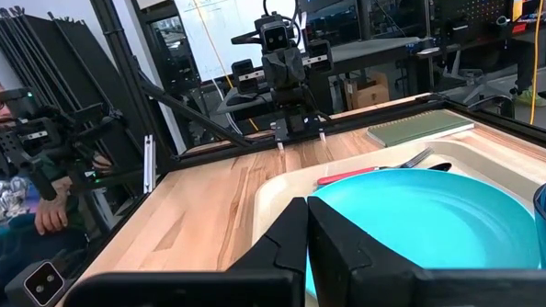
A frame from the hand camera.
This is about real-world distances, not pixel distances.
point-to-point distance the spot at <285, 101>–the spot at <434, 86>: 11 ft
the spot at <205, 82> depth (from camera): 11 ft
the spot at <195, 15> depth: 10 ft
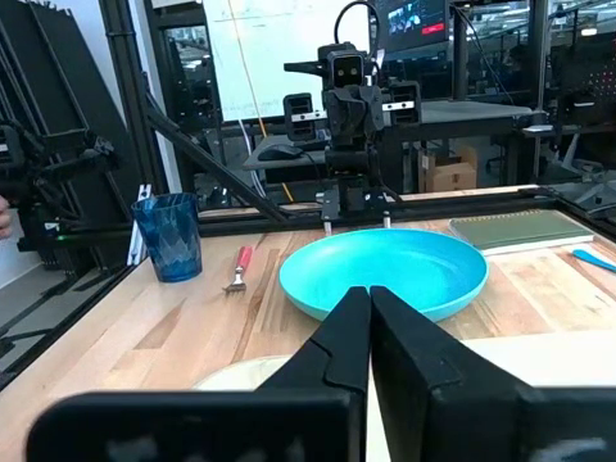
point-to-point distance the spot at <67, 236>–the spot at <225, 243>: 1 ft
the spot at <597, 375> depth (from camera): 1 ft
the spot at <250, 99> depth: 11 ft
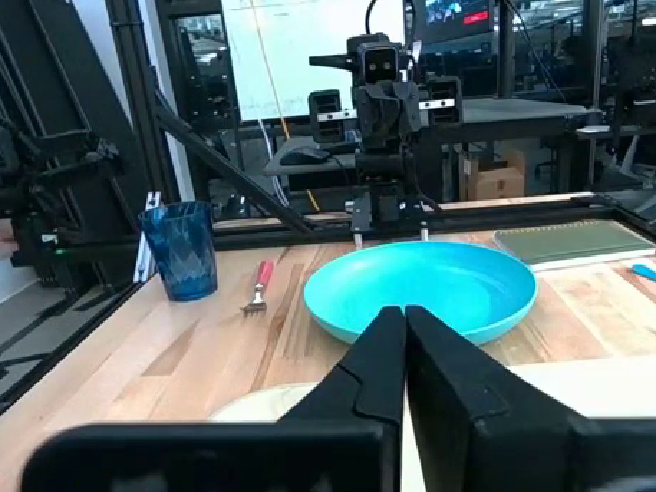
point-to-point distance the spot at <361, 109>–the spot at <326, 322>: 1 ft
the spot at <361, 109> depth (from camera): 2 ft
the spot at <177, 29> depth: 11 ft
